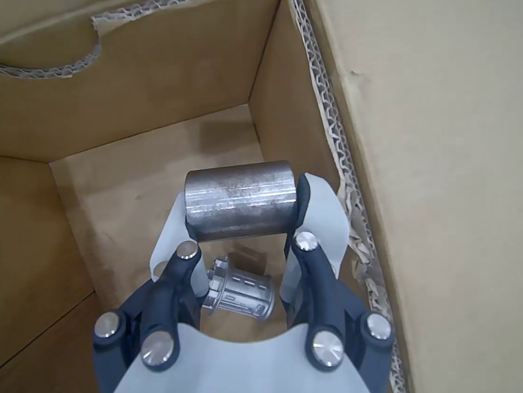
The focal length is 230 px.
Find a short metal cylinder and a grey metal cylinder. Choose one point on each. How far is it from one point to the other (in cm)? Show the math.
Short metal cylinder: pixel (242, 292), depth ≈ 22.0 cm
Grey metal cylinder: pixel (239, 200), depth ≈ 10.3 cm
Difference in the image plane ≈ 9.5 cm
Depth difference = 22.0 - 10.3 = 11.7 cm
Total distance = sqrt(difference in the image plane^2 + depth difference^2) = sqrt(9.5^2 + 11.7^2) = 15.1 cm
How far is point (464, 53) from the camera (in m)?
0.10
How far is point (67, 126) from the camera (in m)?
0.17
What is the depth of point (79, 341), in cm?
19.9
